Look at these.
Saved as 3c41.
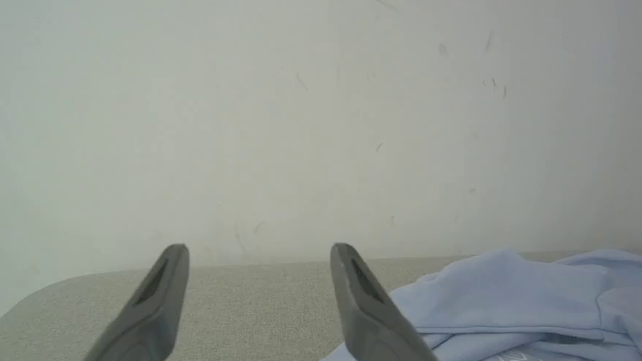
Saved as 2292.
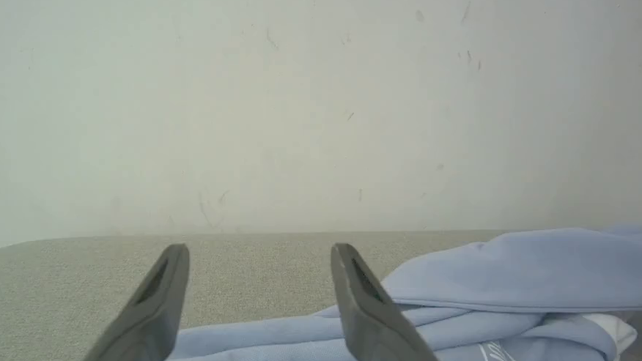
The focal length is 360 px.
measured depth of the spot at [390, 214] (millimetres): 643
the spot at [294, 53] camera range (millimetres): 518
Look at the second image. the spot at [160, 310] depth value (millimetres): 75
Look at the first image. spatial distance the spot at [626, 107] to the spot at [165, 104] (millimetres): 700
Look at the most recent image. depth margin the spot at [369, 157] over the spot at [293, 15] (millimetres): 96
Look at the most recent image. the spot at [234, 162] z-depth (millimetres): 568
